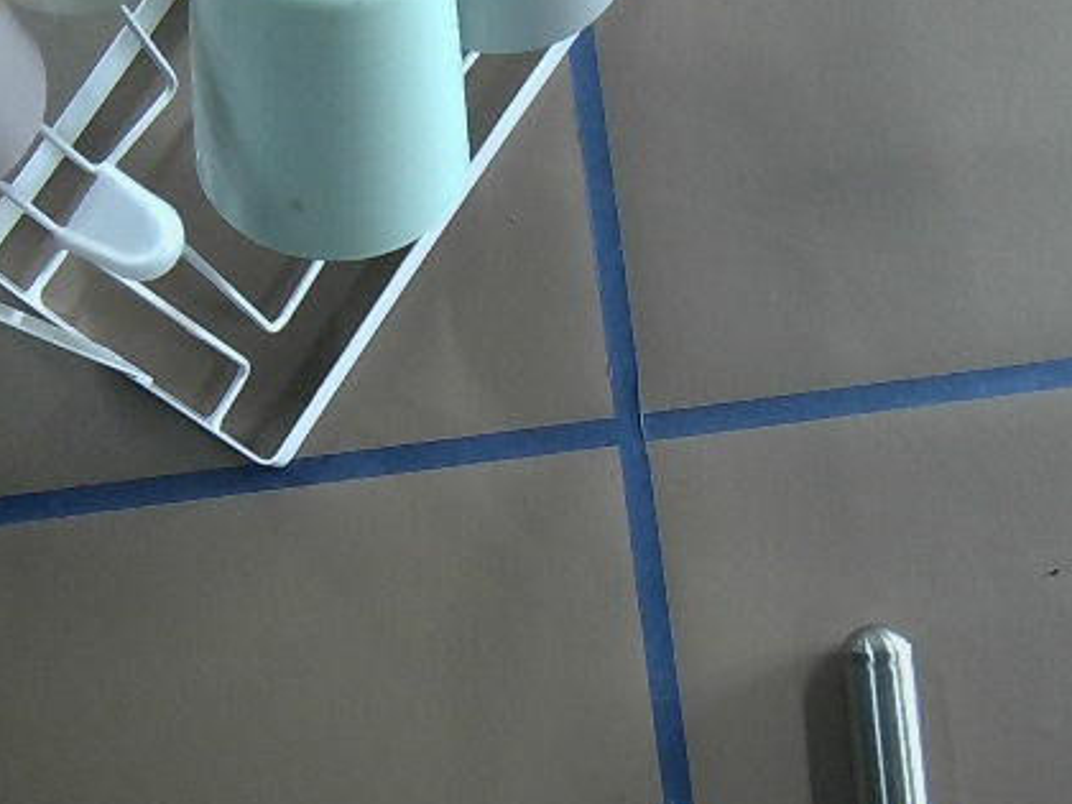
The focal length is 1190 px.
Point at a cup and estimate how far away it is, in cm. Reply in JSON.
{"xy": [322, 3], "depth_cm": 26.0}
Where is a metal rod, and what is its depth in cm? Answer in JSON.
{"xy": [889, 759], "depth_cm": 38.6}
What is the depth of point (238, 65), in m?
0.27
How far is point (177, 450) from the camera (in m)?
0.41
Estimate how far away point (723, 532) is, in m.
0.41
